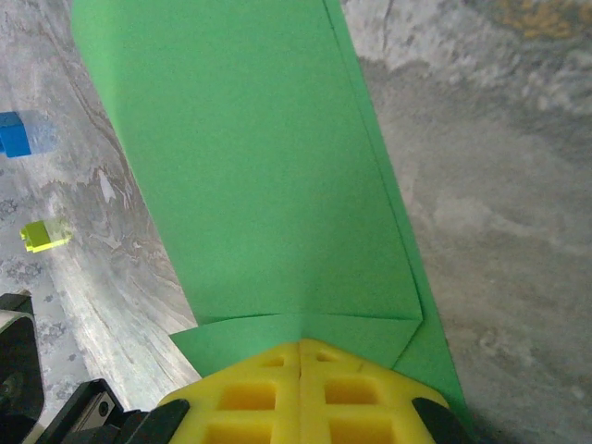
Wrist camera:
Is pixel 292,53 further back in the scene than pixel 242,201? Reply YES or NO.

NO

Ranking pixel 30,97 and pixel 319,339 by distance from the camera, which comes out farther? Reply in plain English.

Pixel 30,97, by depth.

What is the distance between the camera and pixel 220,65? Reply in plain English.

83 millimetres or so.

Pixel 226,289 is how far from the camera? Reply in plain English.

I'd say 118 millimetres.

